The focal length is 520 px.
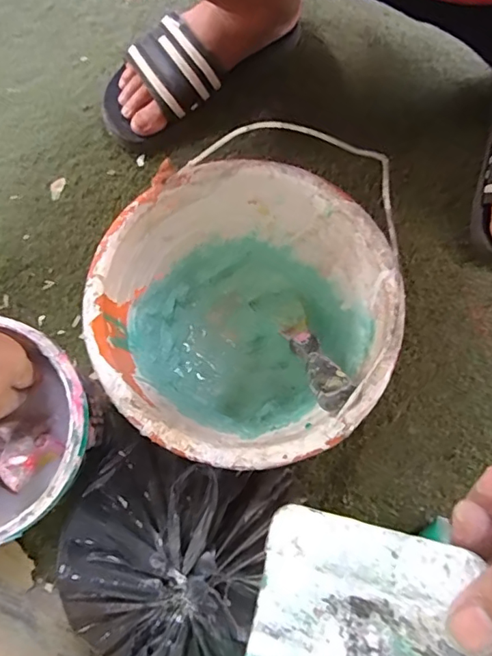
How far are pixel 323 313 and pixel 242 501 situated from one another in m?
0.20

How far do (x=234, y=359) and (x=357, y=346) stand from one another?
145 mm

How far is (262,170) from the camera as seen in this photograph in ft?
1.42

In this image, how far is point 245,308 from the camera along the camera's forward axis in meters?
0.56

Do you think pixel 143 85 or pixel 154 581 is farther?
pixel 143 85

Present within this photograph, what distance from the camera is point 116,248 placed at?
415mm

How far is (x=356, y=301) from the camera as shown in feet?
1.50

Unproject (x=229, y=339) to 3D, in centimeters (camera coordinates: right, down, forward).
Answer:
(-1.7, 1.3, 55.0)

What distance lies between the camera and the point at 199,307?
1.821ft

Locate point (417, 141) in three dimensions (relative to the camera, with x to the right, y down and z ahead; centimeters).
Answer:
(20.4, -22.2, 61.3)

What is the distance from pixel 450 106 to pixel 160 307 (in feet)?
1.41

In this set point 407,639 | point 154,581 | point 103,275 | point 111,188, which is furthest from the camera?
point 111,188

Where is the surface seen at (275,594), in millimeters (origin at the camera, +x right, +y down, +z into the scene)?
(11, 102, 197)

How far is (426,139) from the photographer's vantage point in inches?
24.15

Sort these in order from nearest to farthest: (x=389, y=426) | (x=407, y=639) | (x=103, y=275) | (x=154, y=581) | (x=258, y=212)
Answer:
(x=407, y=639) → (x=154, y=581) → (x=103, y=275) → (x=258, y=212) → (x=389, y=426)

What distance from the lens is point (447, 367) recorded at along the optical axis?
542 millimetres

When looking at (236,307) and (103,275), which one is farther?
(236,307)

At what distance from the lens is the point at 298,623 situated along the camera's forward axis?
19.3 centimetres

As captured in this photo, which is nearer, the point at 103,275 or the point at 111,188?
the point at 103,275

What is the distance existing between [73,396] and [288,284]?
10.10 inches

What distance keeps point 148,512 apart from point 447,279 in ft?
1.30

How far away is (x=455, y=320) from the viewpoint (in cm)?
55.5

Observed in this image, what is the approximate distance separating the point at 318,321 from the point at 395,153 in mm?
238
